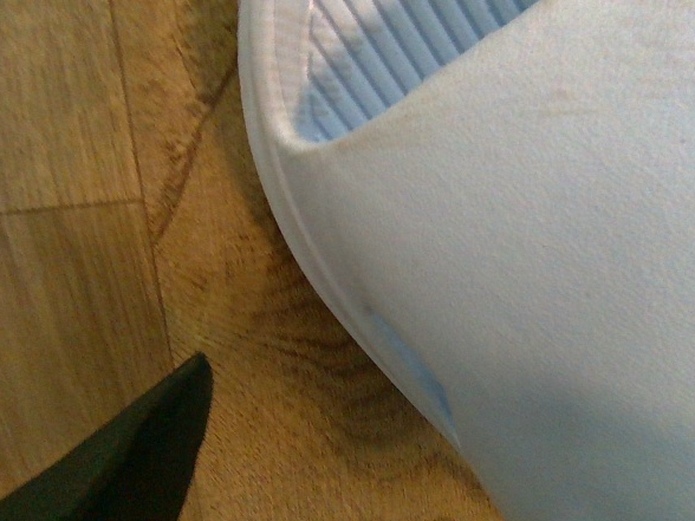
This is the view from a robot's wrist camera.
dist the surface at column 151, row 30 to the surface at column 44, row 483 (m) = 0.09
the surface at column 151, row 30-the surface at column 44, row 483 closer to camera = surface at column 44, row 483
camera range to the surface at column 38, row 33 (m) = 0.10
